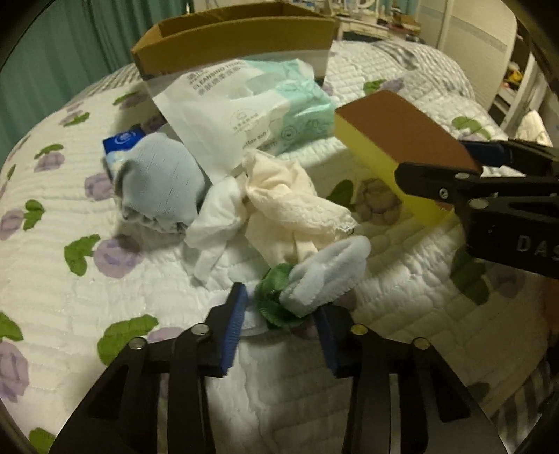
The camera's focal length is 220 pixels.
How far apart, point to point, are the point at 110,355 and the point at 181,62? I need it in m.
Approximately 0.249 meters.

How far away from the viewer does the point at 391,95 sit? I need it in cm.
Approximately 13.4 centimeters.

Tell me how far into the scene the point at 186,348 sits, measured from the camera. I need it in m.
Approximately 0.066 meters.

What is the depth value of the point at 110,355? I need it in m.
Approximately 0.083 meters.

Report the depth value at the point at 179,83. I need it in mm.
Approximately 131 millimeters.

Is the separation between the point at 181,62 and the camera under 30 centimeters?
Yes.

